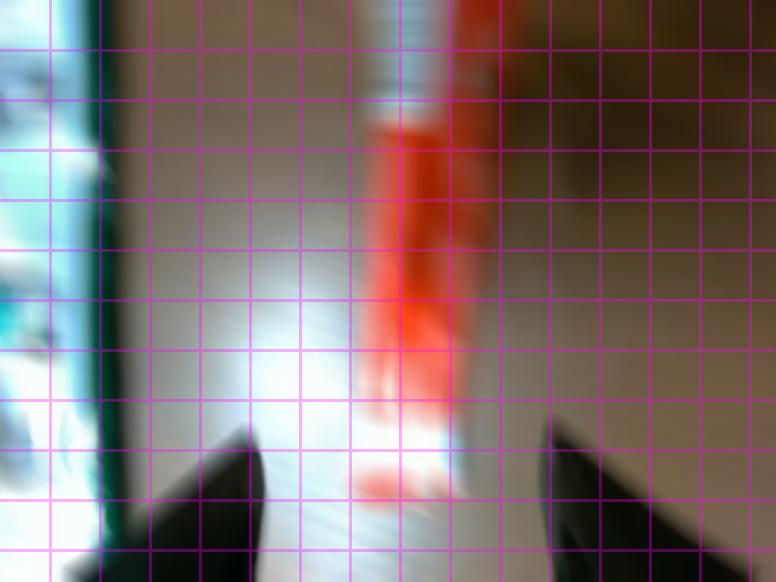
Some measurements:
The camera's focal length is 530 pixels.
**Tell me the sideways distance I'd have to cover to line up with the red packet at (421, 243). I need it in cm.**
Right: 0.8 cm

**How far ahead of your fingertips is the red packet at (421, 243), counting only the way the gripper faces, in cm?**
6.8 cm

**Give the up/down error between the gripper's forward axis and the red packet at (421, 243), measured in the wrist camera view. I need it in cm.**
Up: 2.1 cm

